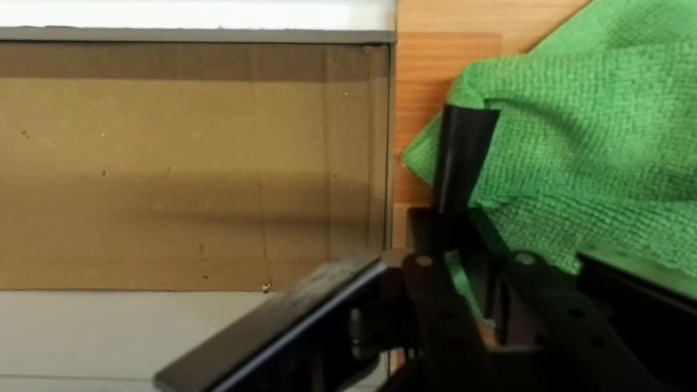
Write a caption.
A black robotic gripper reaches over a textured cloth on a wooden surface, next to a flat brown panel.
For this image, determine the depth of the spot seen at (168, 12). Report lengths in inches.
~7.5 inches
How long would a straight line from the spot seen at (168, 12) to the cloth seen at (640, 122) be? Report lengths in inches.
~7.0 inches
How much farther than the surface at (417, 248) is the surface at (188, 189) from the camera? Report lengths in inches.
~5.6 inches
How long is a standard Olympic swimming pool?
An Olympic swimming pool is 50 metres long.
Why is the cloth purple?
It isn't purple; it's green.
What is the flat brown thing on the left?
A piece of cardboard
